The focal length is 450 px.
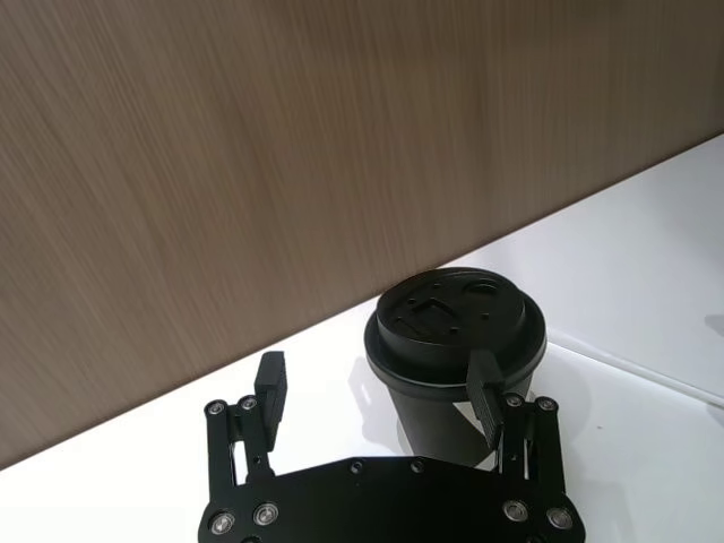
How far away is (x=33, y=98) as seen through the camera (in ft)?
0.870

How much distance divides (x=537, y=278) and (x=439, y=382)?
25.2 centimetres

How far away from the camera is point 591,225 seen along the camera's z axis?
465mm

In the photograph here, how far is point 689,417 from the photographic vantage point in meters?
0.257

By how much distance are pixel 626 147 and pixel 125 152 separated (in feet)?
1.738

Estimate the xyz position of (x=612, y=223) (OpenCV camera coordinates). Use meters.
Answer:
(0.263, -0.052, 0.462)

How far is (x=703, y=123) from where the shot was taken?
572 millimetres

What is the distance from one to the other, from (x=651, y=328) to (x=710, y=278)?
86 millimetres

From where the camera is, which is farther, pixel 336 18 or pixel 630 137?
pixel 630 137

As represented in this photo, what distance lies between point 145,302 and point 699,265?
457 millimetres

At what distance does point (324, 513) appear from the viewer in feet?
0.349

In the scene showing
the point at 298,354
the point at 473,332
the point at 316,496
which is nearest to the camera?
the point at 316,496

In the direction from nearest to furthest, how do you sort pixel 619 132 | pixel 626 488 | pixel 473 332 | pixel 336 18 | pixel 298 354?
pixel 473 332 < pixel 626 488 < pixel 336 18 < pixel 298 354 < pixel 619 132

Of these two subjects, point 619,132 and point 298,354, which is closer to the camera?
point 298,354

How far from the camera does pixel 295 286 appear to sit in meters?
0.395

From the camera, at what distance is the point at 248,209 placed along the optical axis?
348 mm

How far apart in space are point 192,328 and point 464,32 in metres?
0.334

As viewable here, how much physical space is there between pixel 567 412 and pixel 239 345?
0.265 metres

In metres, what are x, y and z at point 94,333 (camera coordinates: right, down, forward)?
(-0.201, 0.045, 0.333)

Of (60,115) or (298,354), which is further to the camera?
(298,354)

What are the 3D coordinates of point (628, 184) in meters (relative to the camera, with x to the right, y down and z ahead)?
(0.323, -0.107, 0.533)

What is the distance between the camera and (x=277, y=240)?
0.369 meters

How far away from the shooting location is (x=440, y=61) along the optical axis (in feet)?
1.212
